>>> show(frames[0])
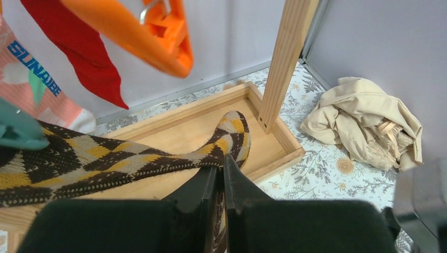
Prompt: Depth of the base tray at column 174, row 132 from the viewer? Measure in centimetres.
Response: 56.1 cm.

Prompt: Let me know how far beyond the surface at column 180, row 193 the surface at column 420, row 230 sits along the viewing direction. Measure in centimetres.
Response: 2.2 cm.

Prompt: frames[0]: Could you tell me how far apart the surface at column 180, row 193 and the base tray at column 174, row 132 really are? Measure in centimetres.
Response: 49.1 cm.

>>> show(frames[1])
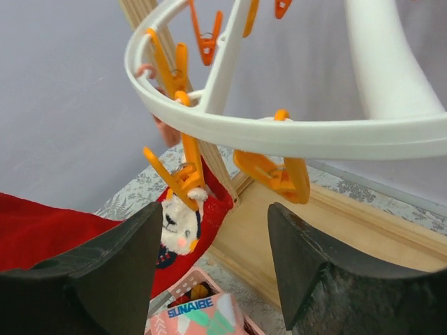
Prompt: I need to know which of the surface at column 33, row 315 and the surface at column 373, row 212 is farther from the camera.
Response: The surface at column 373, row 212.

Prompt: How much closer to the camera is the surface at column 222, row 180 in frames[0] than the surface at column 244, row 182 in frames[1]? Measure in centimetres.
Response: 60.8 cm.

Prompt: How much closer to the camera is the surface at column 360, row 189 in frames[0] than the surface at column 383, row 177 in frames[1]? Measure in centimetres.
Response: 11.9 cm.

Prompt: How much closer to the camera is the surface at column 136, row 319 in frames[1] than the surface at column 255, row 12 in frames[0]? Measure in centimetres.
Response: 46.8 cm.

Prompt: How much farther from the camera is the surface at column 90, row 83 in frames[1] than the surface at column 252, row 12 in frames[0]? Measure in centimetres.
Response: 20.8 cm.

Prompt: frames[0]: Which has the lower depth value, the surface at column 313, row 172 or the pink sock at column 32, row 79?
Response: The pink sock at column 32, row 79.

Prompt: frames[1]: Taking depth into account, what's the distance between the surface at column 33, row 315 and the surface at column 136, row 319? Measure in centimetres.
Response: 5.7 cm.

